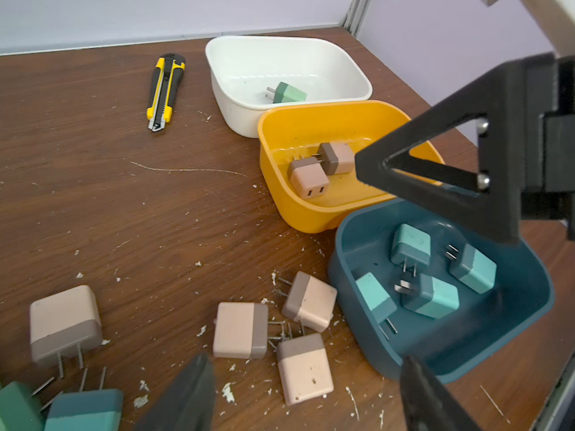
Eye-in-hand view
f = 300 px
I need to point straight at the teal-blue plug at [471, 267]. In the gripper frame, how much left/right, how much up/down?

Right by 8.0 inches, down by 6.0 inches

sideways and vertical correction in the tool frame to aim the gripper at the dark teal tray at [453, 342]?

Right by 6.4 inches, down by 7.6 inches

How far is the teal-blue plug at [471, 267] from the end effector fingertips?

13.3 inches

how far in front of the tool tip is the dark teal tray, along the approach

6.1 inches

